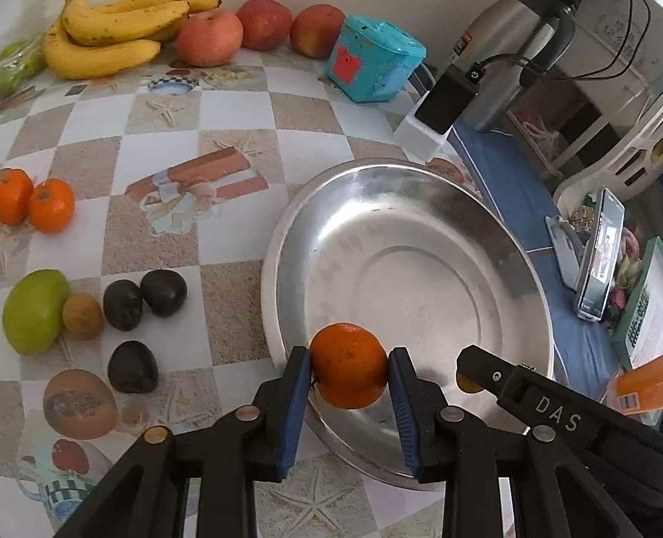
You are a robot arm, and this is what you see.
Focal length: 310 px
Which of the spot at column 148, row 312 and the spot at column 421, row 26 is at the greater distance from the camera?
The spot at column 421, row 26.
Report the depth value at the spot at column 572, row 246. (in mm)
357 mm.
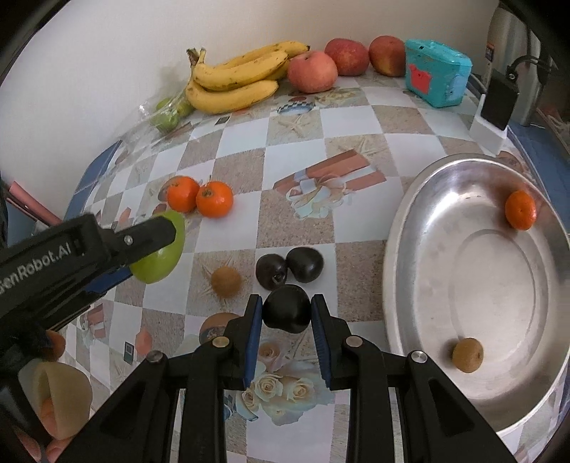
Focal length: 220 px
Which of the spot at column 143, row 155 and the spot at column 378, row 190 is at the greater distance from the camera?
The spot at column 143, row 155.
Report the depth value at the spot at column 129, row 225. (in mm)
259 mm.
